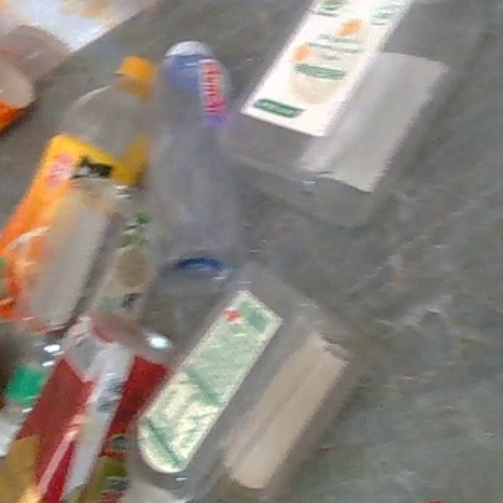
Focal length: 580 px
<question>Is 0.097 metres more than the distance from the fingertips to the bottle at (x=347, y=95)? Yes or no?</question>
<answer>No</answer>
